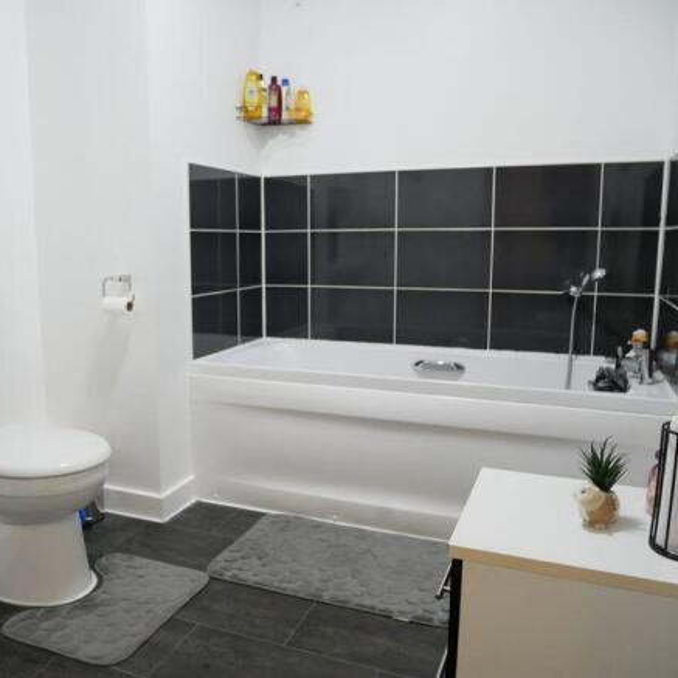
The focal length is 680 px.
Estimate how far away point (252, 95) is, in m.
2.83
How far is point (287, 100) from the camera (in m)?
2.94
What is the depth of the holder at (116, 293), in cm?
239.2
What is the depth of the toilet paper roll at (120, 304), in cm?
235.9
